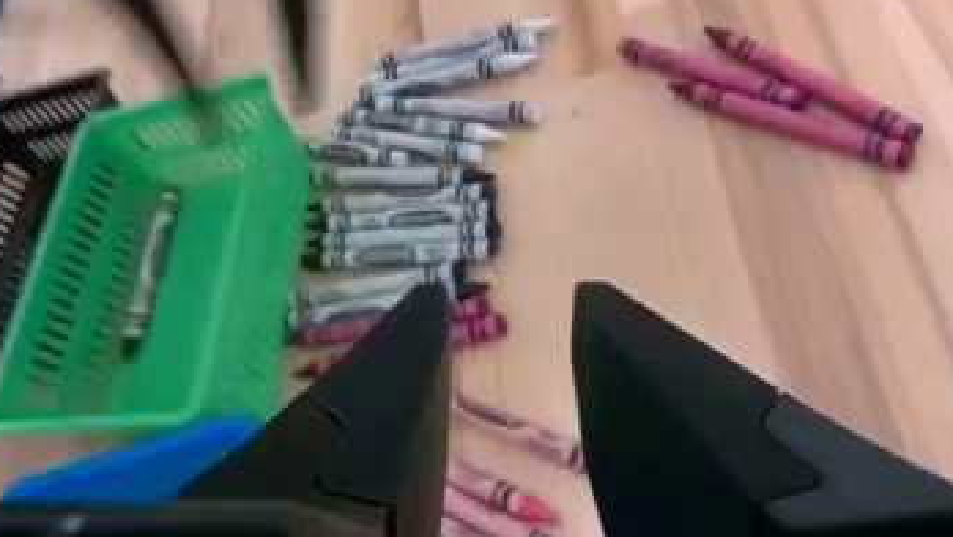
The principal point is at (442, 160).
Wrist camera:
If the camera's axes are x right, y down, z forward, what are the coordinates of the maroon crayon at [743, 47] relative to the camera, in inches? -> (4.7, -1.7, 13.5)
